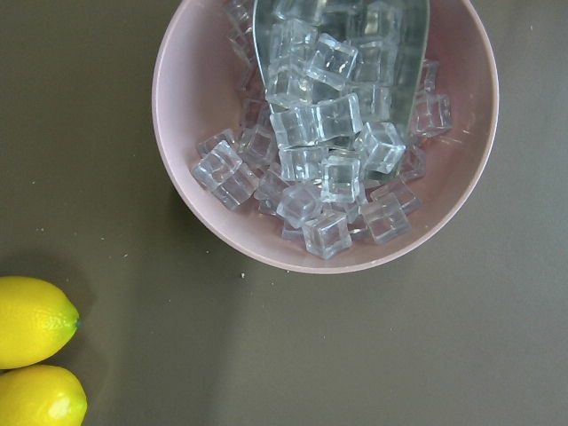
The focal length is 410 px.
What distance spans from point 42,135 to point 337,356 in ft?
1.010

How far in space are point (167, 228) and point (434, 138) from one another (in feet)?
0.725

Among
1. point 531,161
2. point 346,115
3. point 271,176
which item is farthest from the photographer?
point 531,161

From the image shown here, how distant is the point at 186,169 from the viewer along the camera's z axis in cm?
26.5

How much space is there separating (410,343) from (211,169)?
21.8 centimetres

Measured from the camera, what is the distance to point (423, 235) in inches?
9.48

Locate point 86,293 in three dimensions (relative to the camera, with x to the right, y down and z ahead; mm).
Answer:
(-168, 69, 346)

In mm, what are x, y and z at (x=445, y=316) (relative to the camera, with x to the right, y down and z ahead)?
(132, 87, 340)

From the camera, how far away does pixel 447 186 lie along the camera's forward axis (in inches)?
10.29

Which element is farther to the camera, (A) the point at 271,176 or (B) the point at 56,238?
(B) the point at 56,238

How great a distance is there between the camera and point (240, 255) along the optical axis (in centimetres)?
34.2

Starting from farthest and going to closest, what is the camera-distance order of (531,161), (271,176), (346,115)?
(531,161)
(271,176)
(346,115)

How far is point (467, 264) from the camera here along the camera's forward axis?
337mm

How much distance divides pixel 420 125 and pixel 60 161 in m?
0.286

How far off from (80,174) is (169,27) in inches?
6.49

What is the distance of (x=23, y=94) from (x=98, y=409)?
0.273 metres

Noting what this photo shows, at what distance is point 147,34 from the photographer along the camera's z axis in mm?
336

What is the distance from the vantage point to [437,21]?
25.7 centimetres

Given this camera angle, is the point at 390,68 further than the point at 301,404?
No

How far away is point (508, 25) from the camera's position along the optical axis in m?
0.328

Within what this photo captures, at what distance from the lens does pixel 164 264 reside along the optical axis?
344mm

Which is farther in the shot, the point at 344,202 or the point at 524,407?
the point at 524,407

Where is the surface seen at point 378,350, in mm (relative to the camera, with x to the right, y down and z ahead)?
(78, 115, 342)
